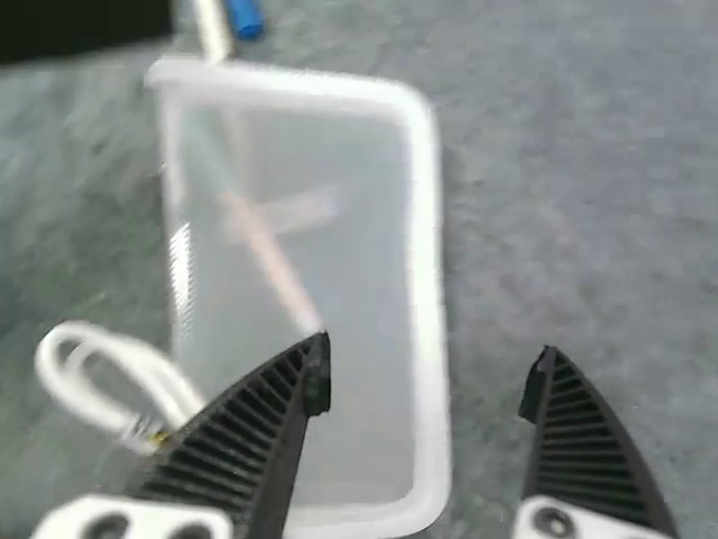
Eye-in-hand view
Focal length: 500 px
The range from the camera to the surface at (88, 309) is 27 cm.
The camera is separated from the surface at (120, 147) by 29 cm.
Depth comparison of the surface at (241, 474) and the surface at (413, 47): the farther is the surface at (413, 47).
